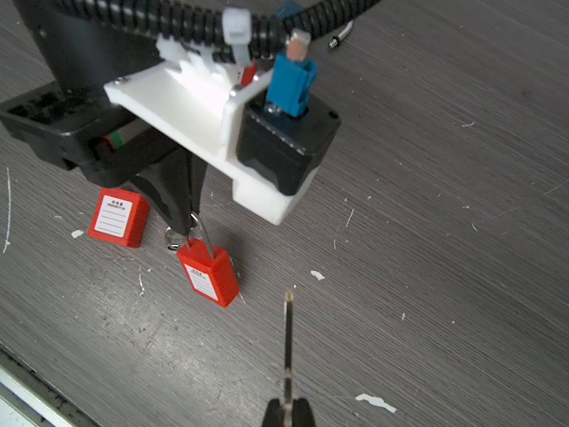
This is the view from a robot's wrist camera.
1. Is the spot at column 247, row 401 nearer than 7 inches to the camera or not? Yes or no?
no
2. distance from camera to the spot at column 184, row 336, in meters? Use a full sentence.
Relative to the camera, the spot at column 184, row 336 sits at a depth of 0.269 meters.
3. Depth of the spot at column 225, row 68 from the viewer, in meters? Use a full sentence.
The range from the camera to the spot at column 225, row 68 is 0.119 meters.
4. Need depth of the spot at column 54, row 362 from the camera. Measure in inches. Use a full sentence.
The depth of the spot at column 54, row 362 is 10.7 inches.
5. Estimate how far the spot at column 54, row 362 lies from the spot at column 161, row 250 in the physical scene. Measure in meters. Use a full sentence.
As the crow flies, the spot at column 161, row 250 to the spot at column 54, row 362 is 0.135 meters.
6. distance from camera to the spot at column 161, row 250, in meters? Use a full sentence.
In this image, the depth of the spot at column 161, row 250 is roughly 0.284 meters.
